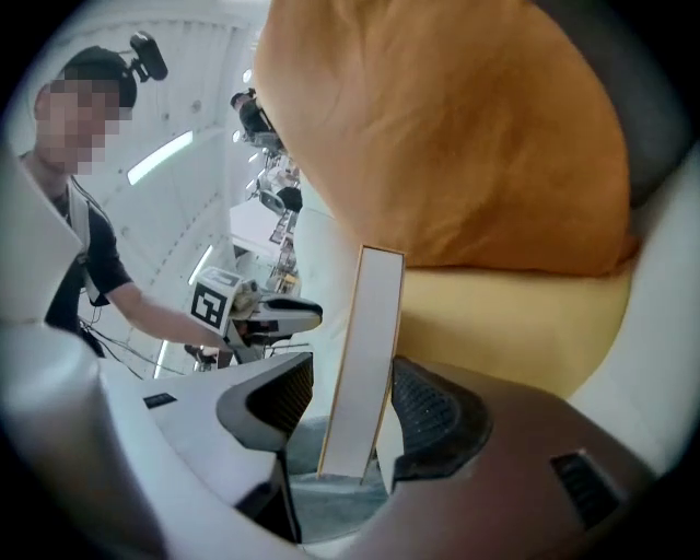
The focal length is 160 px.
**Which is nearest the camera out of the point at (257,338) and the point at (406,196)?**
It's the point at (406,196).

**How far does the point at (394,199) lie from the point of view of this shot?**
About 7 inches.

**What's the range from the camera to the point at (301,303)?**
Approximately 11 inches.

**Quick one: depth of the point at (260,336)?**
Approximately 9 inches.

**How far back from the lens is the point at (202,276)?**
Looks like 8 inches.

**From where this photo was taken, how far away is the point at (278,331)?**
Around 9 inches.

**distance from the point at (301,303) to the point at (257,338)?**
Just about 4 inches.

